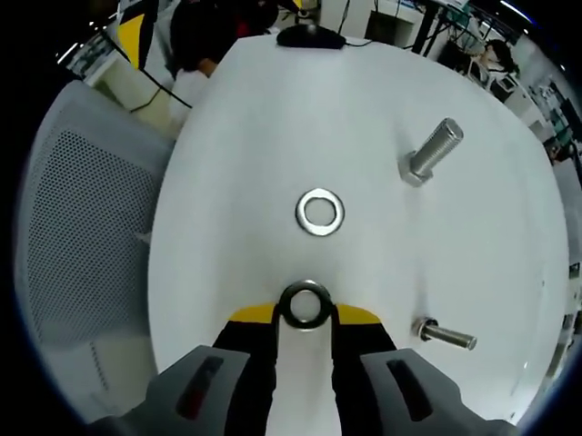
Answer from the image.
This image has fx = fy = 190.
Prompt: Does the table at (274, 109) or the washer at (306, 287) sit farther from the camera?
Response: the table

Prompt: Looking at this photo, what's the depth of the big bolt at (432, 151)?
Response: about 10.8 centimetres

Prompt: Depth of the spot at (193, 204) minus depth of the spot at (312, 384)?
Response: about 3.9 centimetres

Prompt: Determine whether the spot at (242, 324) or the spot at (303, 183) is closer to the camera.
Response: the spot at (242, 324)

Prompt: Taking 6.1 centimetres as the threshold, is the spot at (156, 153) beyond it from the camera?
Response: yes

Prompt: At what distance from the camera does the spot at (135, 194) appear?
Response: about 14.1 centimetres

